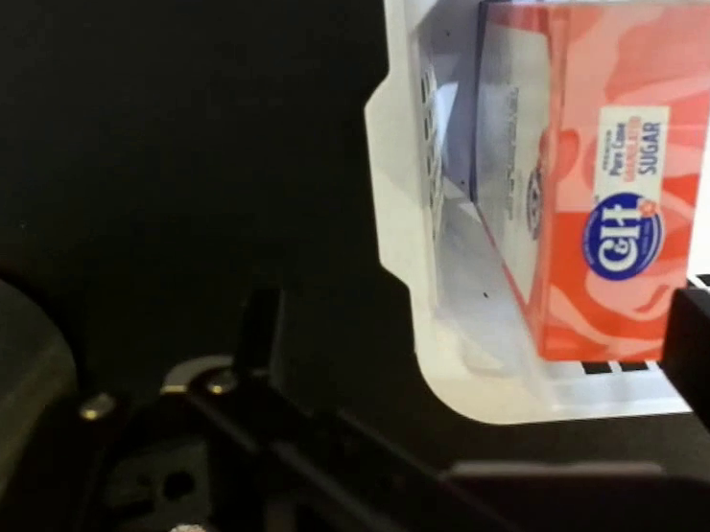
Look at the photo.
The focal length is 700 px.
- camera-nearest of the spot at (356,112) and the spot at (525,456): The spot at (356,112)
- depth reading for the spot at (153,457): 112 mm
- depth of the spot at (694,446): 403 mm
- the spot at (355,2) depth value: 331 mm
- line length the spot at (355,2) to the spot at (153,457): 270 mm
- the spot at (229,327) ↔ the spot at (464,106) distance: 175 mm
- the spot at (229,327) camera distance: 395 mm
